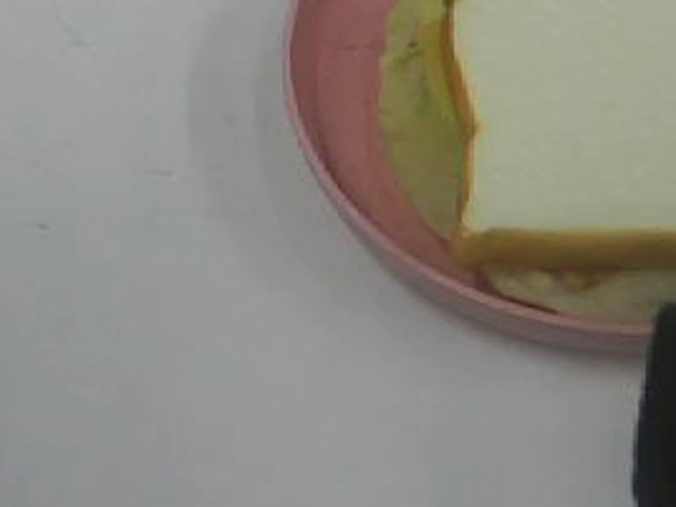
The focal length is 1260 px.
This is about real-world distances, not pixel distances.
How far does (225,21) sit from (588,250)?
175 mm

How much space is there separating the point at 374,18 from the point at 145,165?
0.327ft

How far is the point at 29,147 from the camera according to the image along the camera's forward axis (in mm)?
435

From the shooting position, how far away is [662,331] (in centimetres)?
11.9

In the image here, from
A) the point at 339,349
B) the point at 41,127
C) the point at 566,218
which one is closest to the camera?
the point at 566,218

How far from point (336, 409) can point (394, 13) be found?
5.53 inches

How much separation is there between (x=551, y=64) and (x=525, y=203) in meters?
0.05

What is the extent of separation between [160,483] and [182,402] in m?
0.03

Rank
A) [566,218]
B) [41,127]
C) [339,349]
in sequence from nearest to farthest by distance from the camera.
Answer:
[566,218] < [339,349] < [41,127]

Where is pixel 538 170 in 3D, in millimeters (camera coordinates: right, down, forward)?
(58, -24, 367)

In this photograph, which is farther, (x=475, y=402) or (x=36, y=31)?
(x=36, y=31)

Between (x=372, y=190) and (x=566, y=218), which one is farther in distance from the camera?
(x=372, y=190)

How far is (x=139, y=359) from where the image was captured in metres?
0.39

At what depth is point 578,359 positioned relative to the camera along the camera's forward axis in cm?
39.3

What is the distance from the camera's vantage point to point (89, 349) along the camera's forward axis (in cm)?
39.5

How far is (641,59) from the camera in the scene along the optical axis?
392mm

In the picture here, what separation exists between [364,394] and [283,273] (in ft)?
0.16

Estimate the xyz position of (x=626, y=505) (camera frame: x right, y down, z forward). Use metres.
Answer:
(0.080, 0.069, 0.370)

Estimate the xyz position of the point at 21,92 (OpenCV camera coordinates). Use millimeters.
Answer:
(-115, -58, 449)

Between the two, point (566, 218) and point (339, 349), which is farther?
point (339, 349)

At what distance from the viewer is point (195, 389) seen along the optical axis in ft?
1.27

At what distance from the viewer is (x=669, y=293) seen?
0.38 meters

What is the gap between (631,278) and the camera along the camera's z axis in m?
0.37
